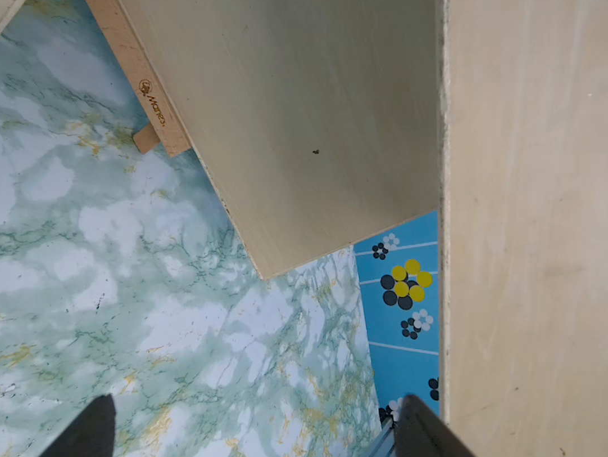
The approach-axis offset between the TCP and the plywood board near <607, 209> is 0.069 m.
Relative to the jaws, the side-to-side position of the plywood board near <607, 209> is 0.141 m right.
